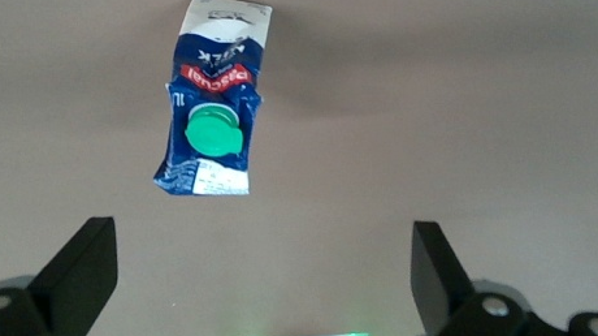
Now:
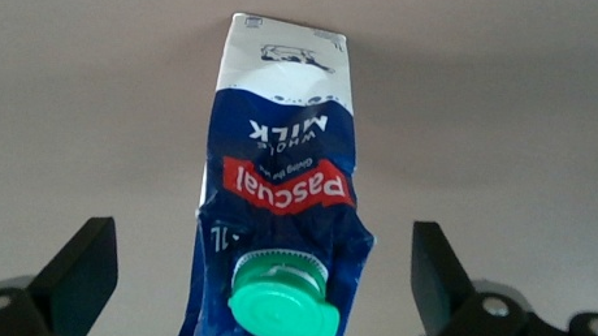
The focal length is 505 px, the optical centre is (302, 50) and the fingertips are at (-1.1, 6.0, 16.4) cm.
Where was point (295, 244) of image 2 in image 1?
[221, 102]
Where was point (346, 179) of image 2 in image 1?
[251, 74]
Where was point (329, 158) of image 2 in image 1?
[241, 63]
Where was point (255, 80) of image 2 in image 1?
[203, 29]
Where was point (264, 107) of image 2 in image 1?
[208, 43]
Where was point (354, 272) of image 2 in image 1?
[251, 115]
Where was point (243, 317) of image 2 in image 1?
[193, 140]
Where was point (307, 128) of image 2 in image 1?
[232, 51]
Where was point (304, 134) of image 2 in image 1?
[230, 54]
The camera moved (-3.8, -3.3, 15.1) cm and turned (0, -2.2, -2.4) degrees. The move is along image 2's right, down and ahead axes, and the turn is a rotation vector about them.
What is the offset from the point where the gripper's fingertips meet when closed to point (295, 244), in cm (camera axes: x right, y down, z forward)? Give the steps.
Match in image 1: (221, 102)
Lens distortion: small
Corrected for the turn = (221, 102) rotated by (0, 2.2, 2.4) degrees = (239, 99)
Disparity in y = 99 - 244 = -145 px
Pixels from centre = 99 - 50 = 49 px
Depth = (focal length * move down - pixels from centre * move ahead) / disparity = (505 * (-3.3) - 49 * 15.1) / (-145) = (-1666.5 - 739.9) / (-145) = -2406.4 / (-145) = 16.6 cm
Right of the camera = (x - centre x) * depth / focal length = (295 - 302) * 16.6 / 505 = -0.2 cm
Down from the camera = (y - centre y) * depth / focal length = (244 - 50) * 16.6 / 505 = 6.4 cm
From the fingertips = (right, down, depth) - fingertips = (-0.2, 6.4, 16.6) - (-1.1, 6.0, 16.4) = (0.9, 0.4, 0.2) cm
Would closing now pinch that exact spot? yes
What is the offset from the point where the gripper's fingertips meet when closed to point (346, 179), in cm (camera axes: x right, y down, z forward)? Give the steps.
Match in image 1: (251, 74)
Lens distortion: small
Corrected for the turn = (251, 74) rotated by (0, 2.2, 2.4) degrees = (270, 72)
Disparity in y = 72 - 179 = -107 px
Pixels from centre = 72 - 50 = 22 px
Depth = (focal length * move down - pixels from centre * move ahead) / disparity = (505 * (-3.3) - 22 * 15.1) / (-107) = (-1666.5 - 332.2) / (-107) = -1998.7 / (-107) = 18.7 cm
Right of the camera = (x - centre x) * depth / focal length = (346 - 302) * 18.7 / 505 = 1.6 cm
Down from the camera = (y - centre y) * depth / focal length = (179 - 50) * 18.7 / 505 = 4.8 cm
From the fingertips = (right, down, depth) - fingertips = (1.6, 4.8, 18.7) - (-1.1, 6.0, 16.4) = (2.7, -1.2, 2.3) cm
Would closing now pinch that exact spot? no
